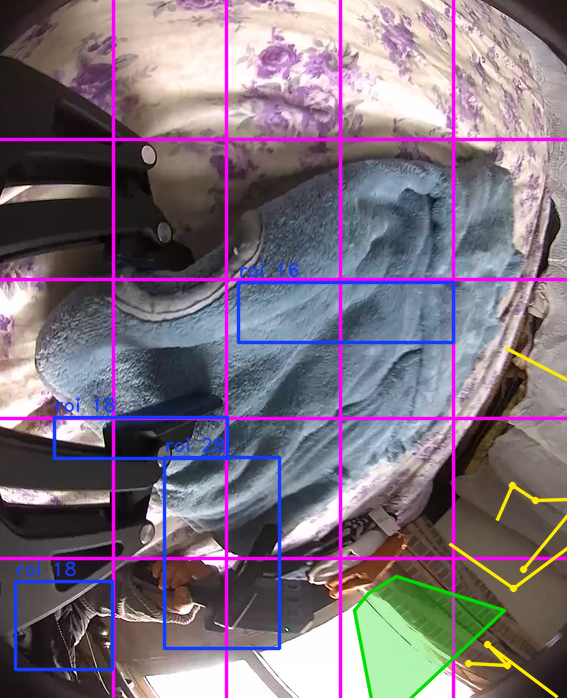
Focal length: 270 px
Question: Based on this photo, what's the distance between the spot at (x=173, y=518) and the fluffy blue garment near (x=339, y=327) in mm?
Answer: ~212 millimetres

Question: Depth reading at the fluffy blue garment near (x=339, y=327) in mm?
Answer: ~147 millimetres

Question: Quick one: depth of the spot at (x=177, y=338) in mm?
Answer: ~91 millimetres

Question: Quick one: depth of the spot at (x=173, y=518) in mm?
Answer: ~187 millimetres

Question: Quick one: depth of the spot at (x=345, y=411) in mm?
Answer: ~191 millimetres

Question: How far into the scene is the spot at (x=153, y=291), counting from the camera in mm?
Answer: ~79 millimetres

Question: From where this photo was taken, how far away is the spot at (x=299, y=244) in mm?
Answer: ~91 millimetres

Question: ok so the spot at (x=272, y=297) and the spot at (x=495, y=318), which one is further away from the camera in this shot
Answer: the spot at (x=495, y=318)

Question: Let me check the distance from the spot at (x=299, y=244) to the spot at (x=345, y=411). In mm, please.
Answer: ~138 millimetres

